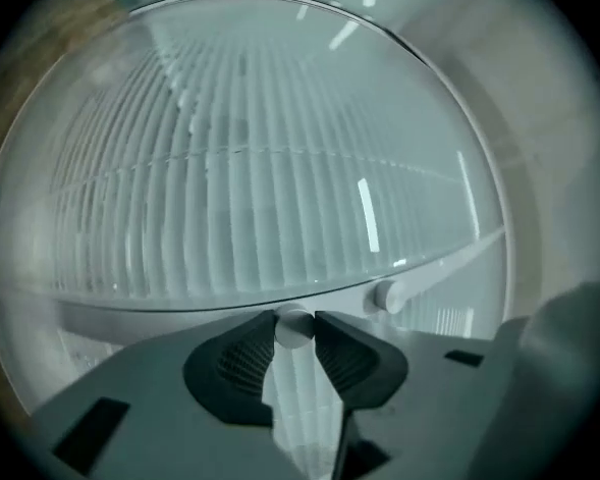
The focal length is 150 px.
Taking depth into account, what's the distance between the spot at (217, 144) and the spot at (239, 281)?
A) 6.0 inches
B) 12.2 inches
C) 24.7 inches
A
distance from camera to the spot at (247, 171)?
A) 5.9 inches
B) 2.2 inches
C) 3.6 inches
A
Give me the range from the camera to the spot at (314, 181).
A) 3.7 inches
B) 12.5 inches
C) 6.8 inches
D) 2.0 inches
C
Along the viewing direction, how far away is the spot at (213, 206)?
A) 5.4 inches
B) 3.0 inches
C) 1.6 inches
A
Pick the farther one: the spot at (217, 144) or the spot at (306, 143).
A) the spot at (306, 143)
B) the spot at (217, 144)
A
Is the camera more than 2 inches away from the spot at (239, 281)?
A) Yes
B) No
A
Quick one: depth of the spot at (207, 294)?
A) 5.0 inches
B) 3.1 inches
A
